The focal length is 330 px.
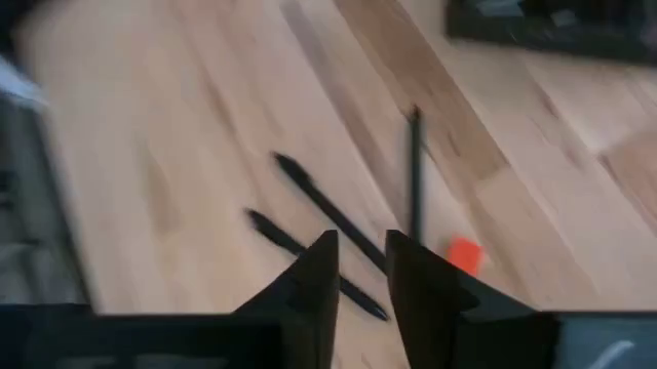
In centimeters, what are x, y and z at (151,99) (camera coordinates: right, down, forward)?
(-19.1, -8.8, 34.4)

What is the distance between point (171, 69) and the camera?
33.8 centimetres

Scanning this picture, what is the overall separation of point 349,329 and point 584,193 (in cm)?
18.5

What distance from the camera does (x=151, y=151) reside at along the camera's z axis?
0.336 meters

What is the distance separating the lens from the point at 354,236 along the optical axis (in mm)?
251

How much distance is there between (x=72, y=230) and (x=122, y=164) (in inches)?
3.90

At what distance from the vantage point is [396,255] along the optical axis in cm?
8.7

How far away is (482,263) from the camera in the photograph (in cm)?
22.4

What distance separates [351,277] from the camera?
0.831ft

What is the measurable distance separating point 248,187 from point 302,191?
52 millimetres

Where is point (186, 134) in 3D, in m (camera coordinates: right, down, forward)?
(-0.145, -0.048, 0.323)

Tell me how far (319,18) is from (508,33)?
0.150 meters

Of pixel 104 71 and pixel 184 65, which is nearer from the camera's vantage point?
pixel 184 65

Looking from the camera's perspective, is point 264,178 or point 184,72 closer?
point 264,178

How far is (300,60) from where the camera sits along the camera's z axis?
28.8 centimetres

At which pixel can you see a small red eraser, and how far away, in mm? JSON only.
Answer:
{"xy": [464, 254], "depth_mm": 226}

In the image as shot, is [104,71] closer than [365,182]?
No

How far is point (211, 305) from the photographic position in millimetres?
293
